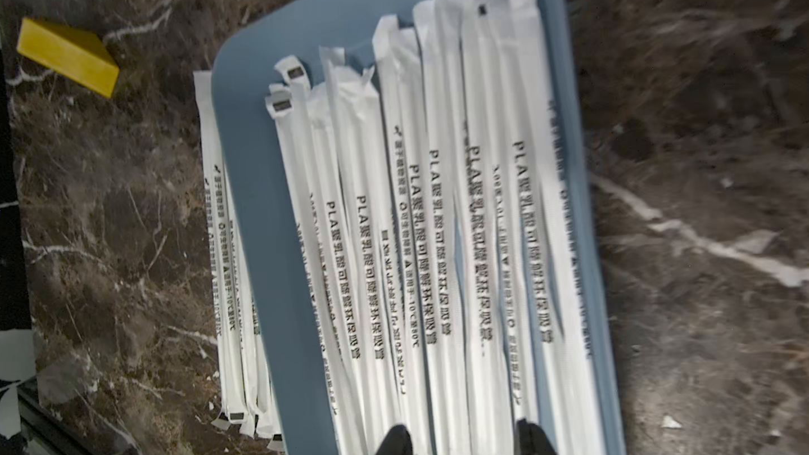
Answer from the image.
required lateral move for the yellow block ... left
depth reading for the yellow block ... 0.295 m
